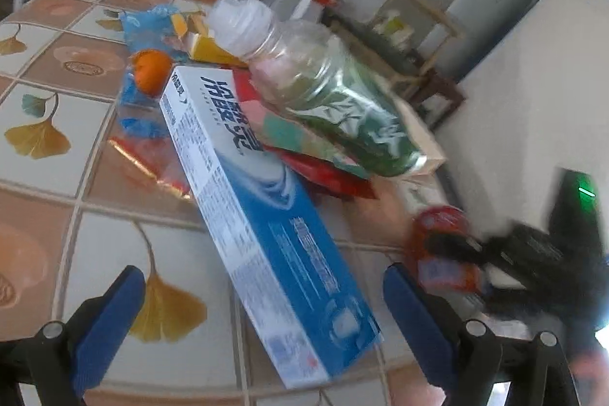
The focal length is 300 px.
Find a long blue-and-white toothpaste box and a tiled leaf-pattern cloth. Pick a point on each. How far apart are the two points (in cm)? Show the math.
Long blue-and-white toothpaste box: at (259, 226), depth ≈ 14.1 cm
Tiled leaf-pattern cloth: at (21, 178), depth ≈ 14.0 cm
Difference across the image ≈ 15.1 cm
Depth difference = 14.1 - 14.0 = 0.1 cm
Total distance = sqrt(difference across the image^2 + depth difference^2) = sqrt(15.1^2 + 0.1^2) = 15.1 cm
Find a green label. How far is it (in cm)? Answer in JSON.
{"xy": [327, 90], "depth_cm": 19.1}
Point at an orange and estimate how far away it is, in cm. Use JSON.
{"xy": [152, 71], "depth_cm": 21.7}
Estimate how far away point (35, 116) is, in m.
0.17
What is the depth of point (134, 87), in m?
0.22
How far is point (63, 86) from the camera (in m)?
0.20
